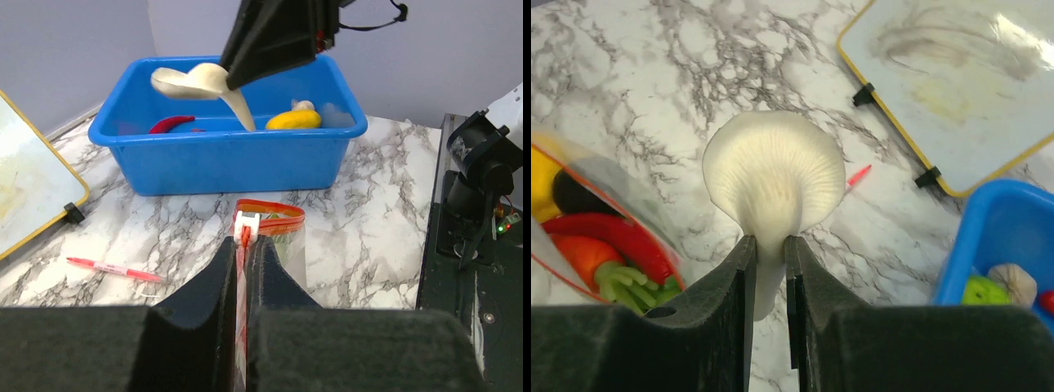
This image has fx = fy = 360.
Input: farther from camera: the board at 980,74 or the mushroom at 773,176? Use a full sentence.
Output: Between the board at 980,74 and the mushroom at 773,176, the more distant from the lens is the board.
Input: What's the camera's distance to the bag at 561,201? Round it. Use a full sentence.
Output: Relative to the camera, the bag at 561,201 sits at a depth of 32 cm.
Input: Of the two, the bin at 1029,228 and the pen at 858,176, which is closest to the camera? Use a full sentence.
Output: When the bin at 1029,228 and the pen at 858,176 are compared by distance to the camera, the closer is the bin.
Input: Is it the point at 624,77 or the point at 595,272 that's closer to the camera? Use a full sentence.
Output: Out of the point at 624,77 and the point at 595,272, closest to the camera is the point at 595,272.
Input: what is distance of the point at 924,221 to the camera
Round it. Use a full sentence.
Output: The point at 924,221 is at a depth of 43 cm.
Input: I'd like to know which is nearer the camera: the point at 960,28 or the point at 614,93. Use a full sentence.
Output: The nearer to the camera, of the point at 960,28 and the point at 614,93, is the point at 960,28.
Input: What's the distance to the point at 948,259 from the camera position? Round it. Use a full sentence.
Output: The point at 948,259 lies at roughly 29 cm from the camera.
